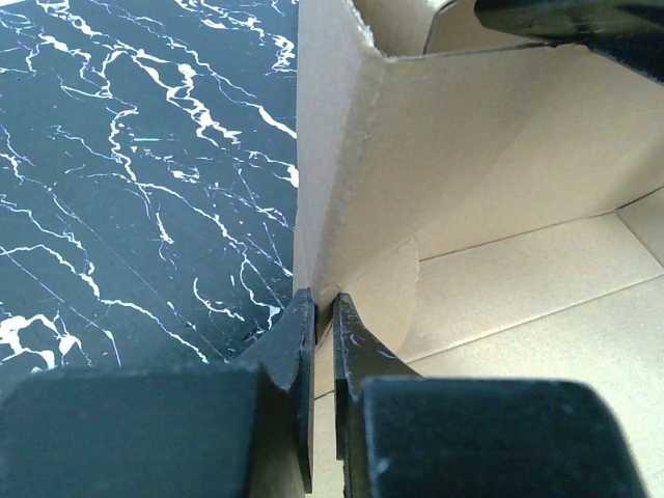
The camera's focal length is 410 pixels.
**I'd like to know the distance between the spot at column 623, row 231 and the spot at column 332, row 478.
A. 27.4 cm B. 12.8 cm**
A. 27.4 cm

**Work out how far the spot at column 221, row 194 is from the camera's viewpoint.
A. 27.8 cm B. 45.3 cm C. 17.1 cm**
A. 27.8 cm

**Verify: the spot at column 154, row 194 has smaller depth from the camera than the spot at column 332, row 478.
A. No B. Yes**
A. No

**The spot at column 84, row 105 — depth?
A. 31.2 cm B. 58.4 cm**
A. 31.2 cm

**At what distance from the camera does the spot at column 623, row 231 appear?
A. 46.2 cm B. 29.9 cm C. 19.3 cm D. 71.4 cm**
B. 29.9 cm

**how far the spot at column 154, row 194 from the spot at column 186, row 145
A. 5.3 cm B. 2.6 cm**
A. 5.3 cm

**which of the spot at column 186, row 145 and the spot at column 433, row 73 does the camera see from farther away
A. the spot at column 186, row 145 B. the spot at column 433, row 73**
A. the spot at column 186, row 145

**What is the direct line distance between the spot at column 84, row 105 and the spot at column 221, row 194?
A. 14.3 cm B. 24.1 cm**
A. 14.3 cm

